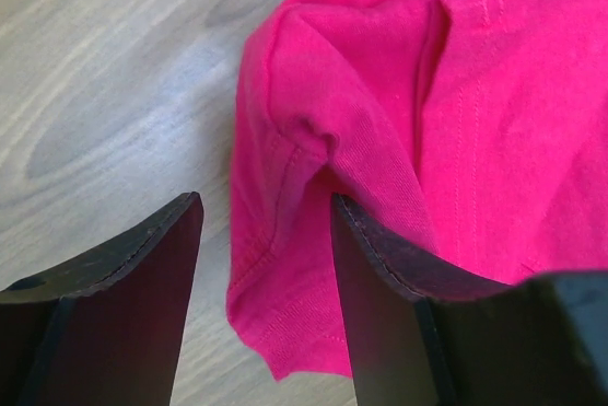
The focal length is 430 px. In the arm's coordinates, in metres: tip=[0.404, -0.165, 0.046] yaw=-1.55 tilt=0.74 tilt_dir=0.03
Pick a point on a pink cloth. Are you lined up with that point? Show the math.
Pink cloth: pixel (440, 79)
Spot straight below the gripper: (265, 197)
Offset right in the image ≈ 0.066 m
Offset up in the image ≈ 0.042 m
Image right, in the arm's axes = (cos(yaw), sin(yaw)) = (cos(-1.55), sin(-1.55)) = (0.021, -1.000)
Image up, in the arm's axes = (-sin(yaw), cos(yaw)) = (1.000, 0.021)
Move = offset right × image right + offset up × image up = 0.066 × (0.021, -1.000) + 0.042 × (1.000, 0.021) = (0.043, -0.065) m
Goal = tip + move = (0.404, -0.165) + (0.043, -0.065) = (0.447, -0.230) m
Length of the move = √(0.043² + (-0.065)²) = 0.078 m
Lined up (within 0.02 m)? 0.078 ≥ 0.02, so no
